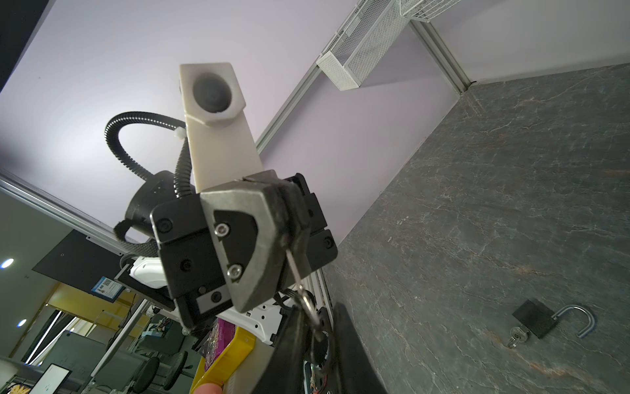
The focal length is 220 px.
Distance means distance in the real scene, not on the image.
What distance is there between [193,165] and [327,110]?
23.35 inches

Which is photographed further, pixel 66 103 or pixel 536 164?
pixel 66 103

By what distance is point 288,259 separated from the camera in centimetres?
8.5

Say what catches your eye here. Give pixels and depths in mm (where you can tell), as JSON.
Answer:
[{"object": "small key", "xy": [517, 336], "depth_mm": 284}, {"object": "slim silver key", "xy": [294, 269]}]

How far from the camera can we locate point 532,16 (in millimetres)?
444

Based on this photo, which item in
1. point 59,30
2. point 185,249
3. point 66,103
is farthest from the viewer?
point 66,103

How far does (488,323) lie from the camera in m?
0.317

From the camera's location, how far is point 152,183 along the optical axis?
0.632ft

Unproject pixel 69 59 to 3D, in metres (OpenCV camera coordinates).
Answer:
(-0.617, -0.299, 0.545)

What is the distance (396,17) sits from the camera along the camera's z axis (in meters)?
0.487

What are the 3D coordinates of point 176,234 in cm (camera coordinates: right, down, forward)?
(-7.8, 2.3, 12.1)

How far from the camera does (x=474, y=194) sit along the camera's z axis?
449 millimetres

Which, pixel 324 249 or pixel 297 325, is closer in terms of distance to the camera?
pixel 297 325

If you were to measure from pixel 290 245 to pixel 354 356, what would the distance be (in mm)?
37

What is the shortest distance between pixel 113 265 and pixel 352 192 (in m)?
0.828

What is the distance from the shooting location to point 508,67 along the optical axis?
564mm

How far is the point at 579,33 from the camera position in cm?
40.9

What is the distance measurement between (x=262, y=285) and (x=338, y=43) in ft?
2.054
